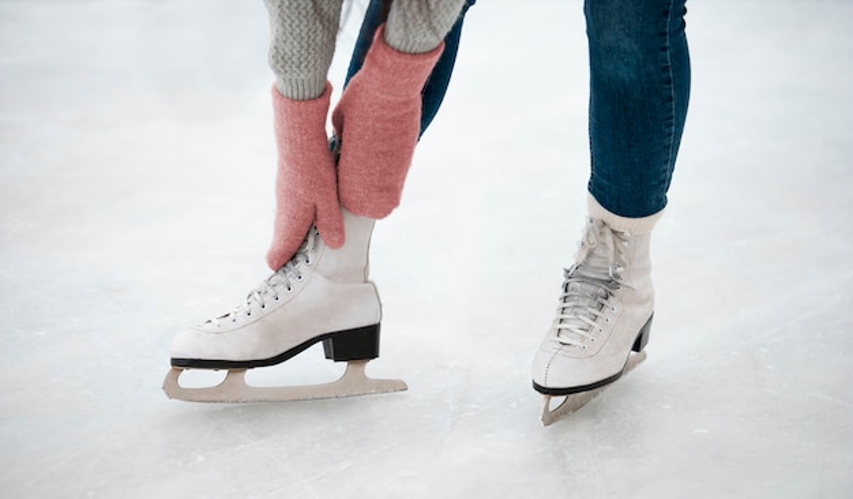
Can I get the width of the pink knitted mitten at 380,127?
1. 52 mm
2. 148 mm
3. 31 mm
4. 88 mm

4

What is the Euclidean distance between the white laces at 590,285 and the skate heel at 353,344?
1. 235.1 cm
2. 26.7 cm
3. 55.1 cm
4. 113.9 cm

2

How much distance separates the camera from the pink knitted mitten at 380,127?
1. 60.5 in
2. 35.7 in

1

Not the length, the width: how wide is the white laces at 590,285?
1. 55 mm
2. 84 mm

1

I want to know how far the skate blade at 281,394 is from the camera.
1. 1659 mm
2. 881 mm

1

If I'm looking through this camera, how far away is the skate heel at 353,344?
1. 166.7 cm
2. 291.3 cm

1

